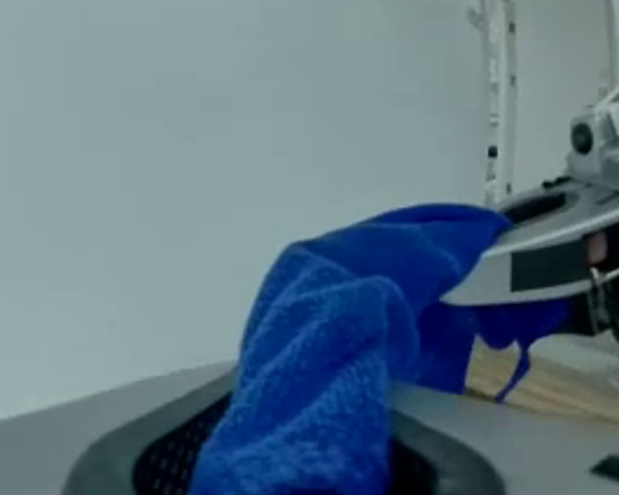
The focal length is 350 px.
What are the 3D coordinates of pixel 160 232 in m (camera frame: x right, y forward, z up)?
(-0.341, 0.763, 0.029)

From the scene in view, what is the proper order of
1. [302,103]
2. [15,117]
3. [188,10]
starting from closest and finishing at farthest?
[15,117], [188,10], [302,103]

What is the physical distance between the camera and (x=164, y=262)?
0.783 meters

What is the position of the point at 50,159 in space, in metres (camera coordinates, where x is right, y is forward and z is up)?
(-0.506, 0.567, 0.158)

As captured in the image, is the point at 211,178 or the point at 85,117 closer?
the point at 85,117

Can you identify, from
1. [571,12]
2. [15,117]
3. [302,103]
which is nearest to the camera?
[15,117]

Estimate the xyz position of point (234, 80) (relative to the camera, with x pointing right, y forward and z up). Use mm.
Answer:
(-186, 813, 423)

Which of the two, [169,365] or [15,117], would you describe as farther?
[169,365]

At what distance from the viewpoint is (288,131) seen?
97.2 cm

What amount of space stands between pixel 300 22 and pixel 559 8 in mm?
2463

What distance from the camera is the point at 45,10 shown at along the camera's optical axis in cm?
47.2

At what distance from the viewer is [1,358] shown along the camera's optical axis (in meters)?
0.568

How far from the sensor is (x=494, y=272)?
15.6cm

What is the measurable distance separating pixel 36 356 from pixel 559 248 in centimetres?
86.5

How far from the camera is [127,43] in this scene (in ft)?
1.990

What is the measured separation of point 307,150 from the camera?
1039 millimetres

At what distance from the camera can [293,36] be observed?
35.57 inches

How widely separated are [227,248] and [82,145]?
1.421ft

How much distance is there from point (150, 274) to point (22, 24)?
59.7cm

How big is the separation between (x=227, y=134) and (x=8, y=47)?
0.530 metres

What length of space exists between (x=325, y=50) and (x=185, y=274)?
799 millimetres

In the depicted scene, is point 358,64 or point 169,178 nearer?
point 169,178

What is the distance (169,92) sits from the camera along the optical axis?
0.703m
